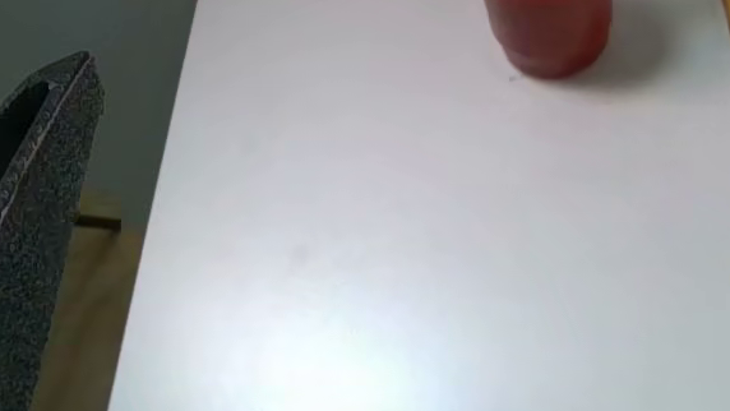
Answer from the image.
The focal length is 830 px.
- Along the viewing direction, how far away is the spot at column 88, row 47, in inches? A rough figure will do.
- 36 in
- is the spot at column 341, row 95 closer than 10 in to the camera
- No
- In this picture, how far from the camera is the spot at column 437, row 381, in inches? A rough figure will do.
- 18 in
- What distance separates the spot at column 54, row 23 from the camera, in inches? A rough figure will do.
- 35 in
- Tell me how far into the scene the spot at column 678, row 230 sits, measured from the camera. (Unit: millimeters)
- 463 mm
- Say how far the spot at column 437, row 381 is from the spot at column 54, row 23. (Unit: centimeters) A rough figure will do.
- 64 cm
